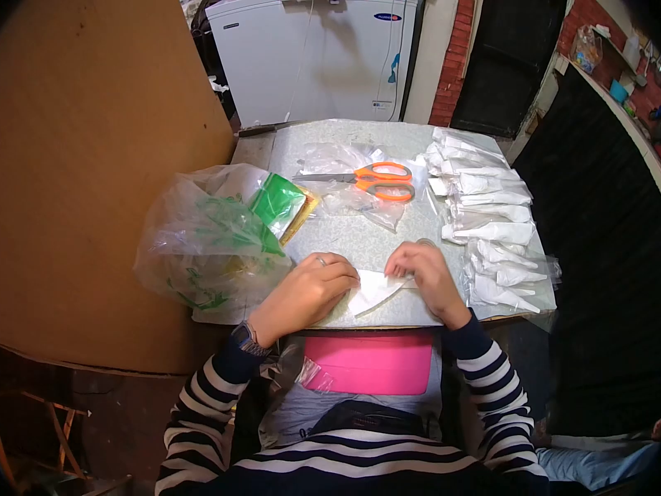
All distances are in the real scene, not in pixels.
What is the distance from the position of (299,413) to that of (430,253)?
35.9cm

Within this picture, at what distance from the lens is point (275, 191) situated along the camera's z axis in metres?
0.397

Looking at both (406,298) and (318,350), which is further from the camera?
(318,350)

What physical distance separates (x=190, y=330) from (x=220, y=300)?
88mm

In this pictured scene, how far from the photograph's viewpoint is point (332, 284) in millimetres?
290

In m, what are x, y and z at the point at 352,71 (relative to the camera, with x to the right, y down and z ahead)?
(0.113, -0.834, 0.989)

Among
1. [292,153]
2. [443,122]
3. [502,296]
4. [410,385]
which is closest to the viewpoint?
[502,296]

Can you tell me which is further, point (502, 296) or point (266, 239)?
point (502, 296)

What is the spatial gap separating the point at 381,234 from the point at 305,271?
15.2 centimetres

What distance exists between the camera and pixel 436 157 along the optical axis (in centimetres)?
41.2

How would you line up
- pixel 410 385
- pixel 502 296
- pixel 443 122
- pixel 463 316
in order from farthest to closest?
pixel 443 122
pixel 410 385
pixel 502 296
pixel 463 316

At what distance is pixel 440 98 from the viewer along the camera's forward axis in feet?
2.854

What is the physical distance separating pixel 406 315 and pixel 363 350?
136 millimetres

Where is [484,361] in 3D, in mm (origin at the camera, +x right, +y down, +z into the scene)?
(205, 149, 266)

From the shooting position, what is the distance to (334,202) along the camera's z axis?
417 mm

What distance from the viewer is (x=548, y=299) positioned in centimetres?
32.2

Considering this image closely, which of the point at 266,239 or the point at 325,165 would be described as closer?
the point at 266,239

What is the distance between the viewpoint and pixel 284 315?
0.285m

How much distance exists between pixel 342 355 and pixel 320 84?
122.5 centimetres

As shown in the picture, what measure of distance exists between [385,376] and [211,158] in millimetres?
514

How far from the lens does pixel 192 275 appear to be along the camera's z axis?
0.275 meters

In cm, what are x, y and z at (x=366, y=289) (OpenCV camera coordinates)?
(5.0, 5.6, 34.3)

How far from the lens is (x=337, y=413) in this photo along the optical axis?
15.23 inches
